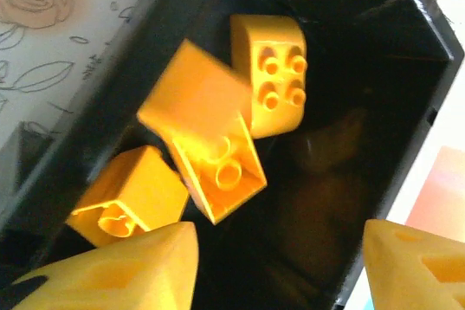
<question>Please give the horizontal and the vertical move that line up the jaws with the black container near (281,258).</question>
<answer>0.2 cm to the right, 5.9 cm down.</answer>
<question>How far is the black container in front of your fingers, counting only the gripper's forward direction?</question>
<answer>4.2 cm.</answer>
